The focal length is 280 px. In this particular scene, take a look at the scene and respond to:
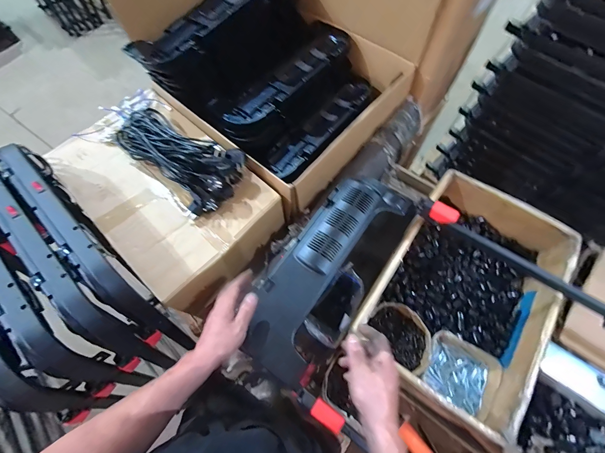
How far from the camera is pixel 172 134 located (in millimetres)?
695

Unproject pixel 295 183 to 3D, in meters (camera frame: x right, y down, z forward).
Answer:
(-0.015, -0.098, 0.639)

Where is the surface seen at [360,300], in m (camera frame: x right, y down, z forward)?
(0.146, 0.186, 0.706)

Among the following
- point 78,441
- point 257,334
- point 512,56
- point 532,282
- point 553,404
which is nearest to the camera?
point 78,441

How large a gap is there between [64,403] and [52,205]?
36.3 cm

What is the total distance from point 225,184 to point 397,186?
0.619 meters

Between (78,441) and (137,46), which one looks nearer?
(78,441)

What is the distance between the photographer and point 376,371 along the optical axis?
421 mm

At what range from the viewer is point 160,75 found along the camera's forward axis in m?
0.713

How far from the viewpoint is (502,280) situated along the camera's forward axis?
2.542ft

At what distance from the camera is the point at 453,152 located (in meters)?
1.515

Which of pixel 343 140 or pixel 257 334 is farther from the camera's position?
pixel 343 140

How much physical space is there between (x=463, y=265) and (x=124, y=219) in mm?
892

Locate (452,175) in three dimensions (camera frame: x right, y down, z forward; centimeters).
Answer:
(39.6, -13.5, 74.2)

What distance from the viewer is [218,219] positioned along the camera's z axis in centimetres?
65.1

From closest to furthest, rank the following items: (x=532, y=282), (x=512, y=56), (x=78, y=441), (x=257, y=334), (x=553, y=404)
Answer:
(x=78, y=441)
(x=257, y=334)
(x=553, y=404)
(x=532, y=282)
(x=512, y=56)

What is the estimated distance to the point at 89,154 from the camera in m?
0.714

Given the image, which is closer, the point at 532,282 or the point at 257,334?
the point at 257,334

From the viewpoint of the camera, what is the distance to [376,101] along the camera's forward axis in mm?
738

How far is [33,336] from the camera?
0.462 meters

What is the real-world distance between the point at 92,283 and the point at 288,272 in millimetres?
351

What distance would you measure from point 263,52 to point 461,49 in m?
0.616

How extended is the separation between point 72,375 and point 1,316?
0.500 ft
